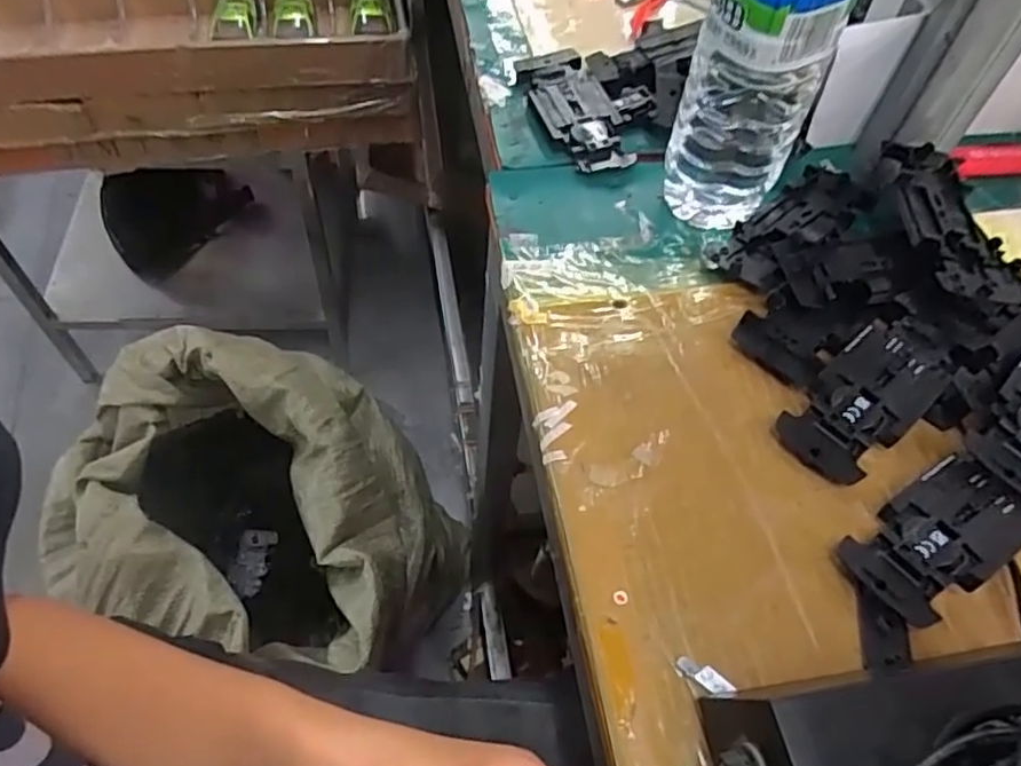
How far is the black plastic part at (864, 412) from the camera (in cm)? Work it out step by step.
Endpoints: (801, 463), (936, 329)
True span ≈ 9.5 cm
Apparent span = √((936 − 801)² + (463 − 329)²) = 190 px
Focal length ≈ 700 px
Depth = focal length × true span ÷ apparent span = 700 × 9.5 ÷ 190 = 35.0 cm
